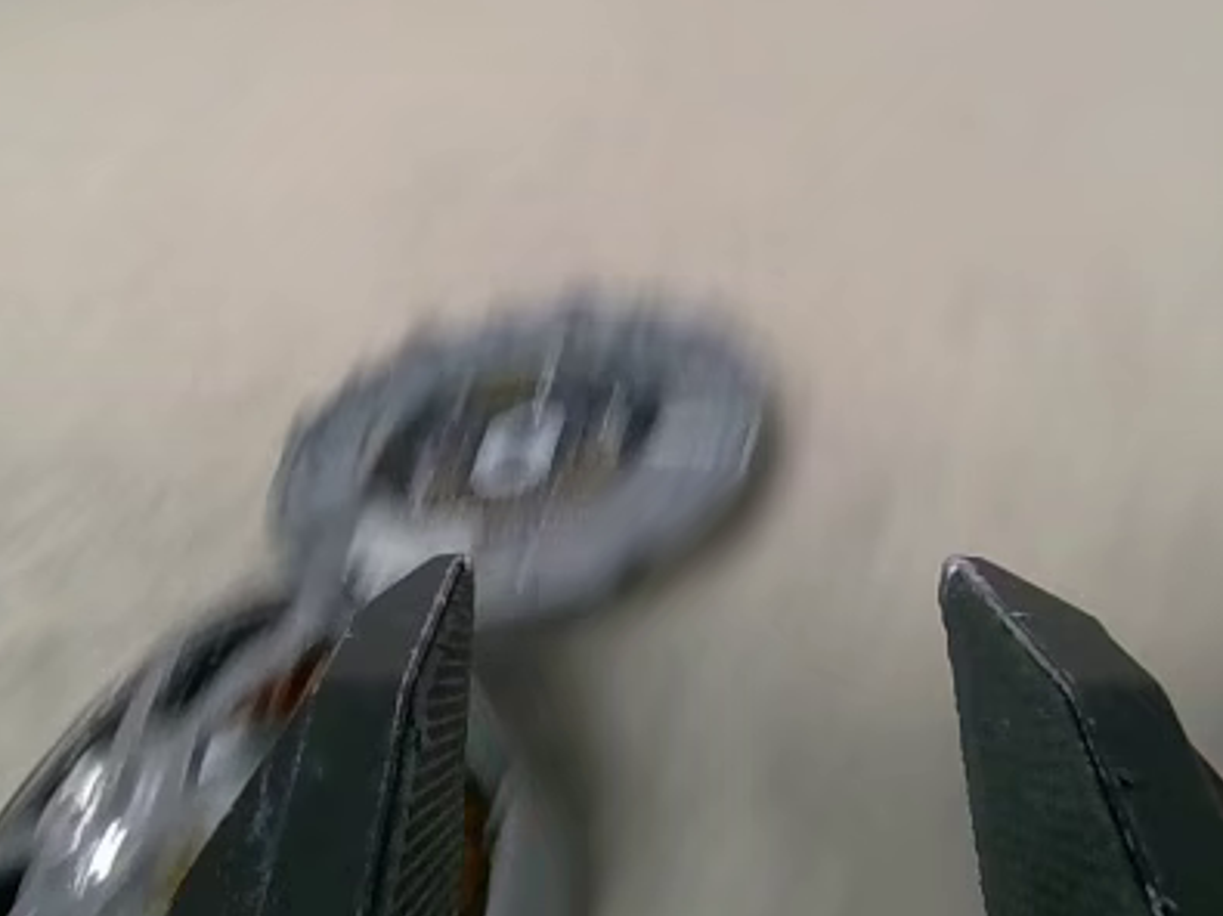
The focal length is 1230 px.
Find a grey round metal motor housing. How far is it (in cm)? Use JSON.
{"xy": [565, 444], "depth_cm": 21.0}
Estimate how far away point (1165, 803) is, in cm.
7.1
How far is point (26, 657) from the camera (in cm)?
25.1
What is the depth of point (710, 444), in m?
0.200
